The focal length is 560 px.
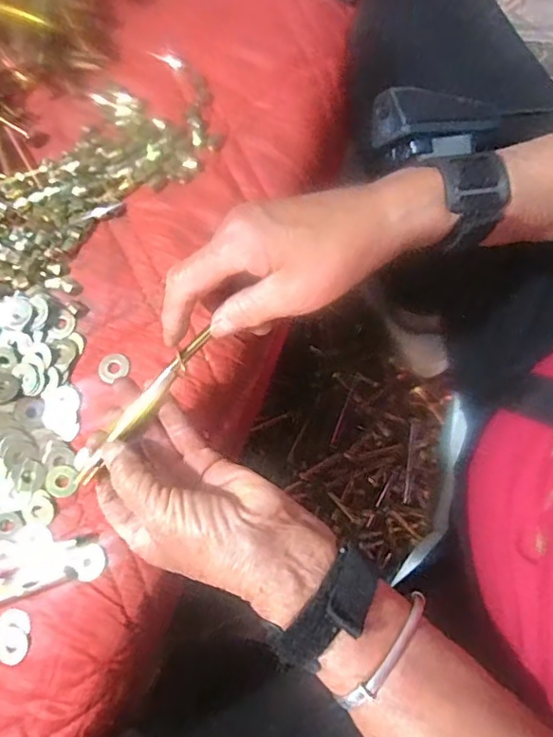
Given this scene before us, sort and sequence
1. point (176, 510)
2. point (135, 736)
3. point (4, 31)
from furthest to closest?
1. point (4, 31)
2. point (135, 736)
3. point (176, 510)

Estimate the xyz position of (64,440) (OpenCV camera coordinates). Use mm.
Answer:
(-149, 50, 400)

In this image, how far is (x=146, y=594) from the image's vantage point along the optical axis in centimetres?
38.6

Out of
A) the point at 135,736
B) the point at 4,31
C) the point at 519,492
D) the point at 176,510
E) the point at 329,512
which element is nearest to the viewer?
the point at 176,510

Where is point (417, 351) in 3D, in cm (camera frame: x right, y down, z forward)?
(19.4, -2.4, 76.8)

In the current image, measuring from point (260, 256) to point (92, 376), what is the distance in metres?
0.181

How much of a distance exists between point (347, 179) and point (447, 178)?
0.178 metres

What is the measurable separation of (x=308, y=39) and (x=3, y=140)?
0.846ft

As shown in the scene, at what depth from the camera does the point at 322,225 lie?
0.287m

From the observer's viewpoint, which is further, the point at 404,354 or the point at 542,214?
the point at 404,354

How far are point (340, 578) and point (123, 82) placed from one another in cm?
41.0

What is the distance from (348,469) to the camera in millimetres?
724

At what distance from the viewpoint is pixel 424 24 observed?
42.0 cm

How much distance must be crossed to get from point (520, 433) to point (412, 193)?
0.565 ft

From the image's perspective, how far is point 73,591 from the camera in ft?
1.231

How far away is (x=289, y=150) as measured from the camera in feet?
1.432

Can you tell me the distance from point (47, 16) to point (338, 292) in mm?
356

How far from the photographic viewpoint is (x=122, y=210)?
0.428m

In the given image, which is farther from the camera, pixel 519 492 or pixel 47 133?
pixel 47 133

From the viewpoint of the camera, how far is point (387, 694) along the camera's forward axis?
11.19 inches

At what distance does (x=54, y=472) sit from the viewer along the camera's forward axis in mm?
394

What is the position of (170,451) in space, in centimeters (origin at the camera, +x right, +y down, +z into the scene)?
(-6.5, 5.1, 35.0)
